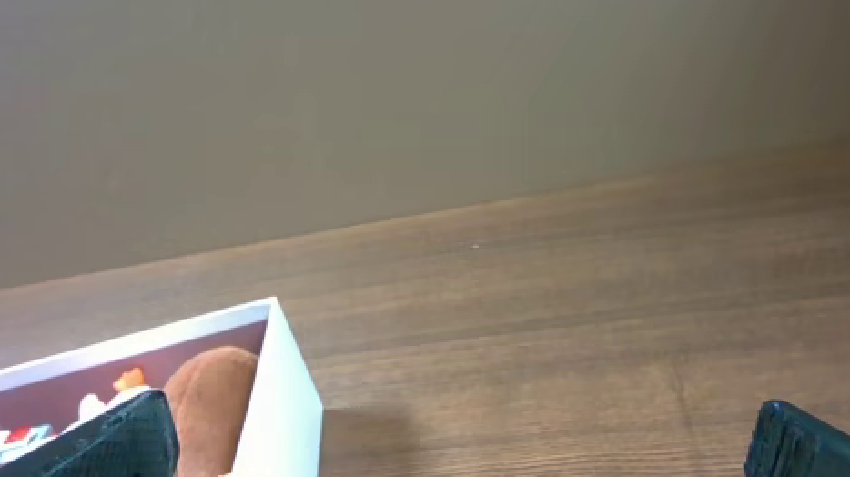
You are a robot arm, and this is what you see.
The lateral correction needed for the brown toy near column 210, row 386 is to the left.
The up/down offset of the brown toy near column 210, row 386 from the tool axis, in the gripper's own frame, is 0.14 meters down.
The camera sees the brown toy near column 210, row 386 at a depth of 0.30 meters.
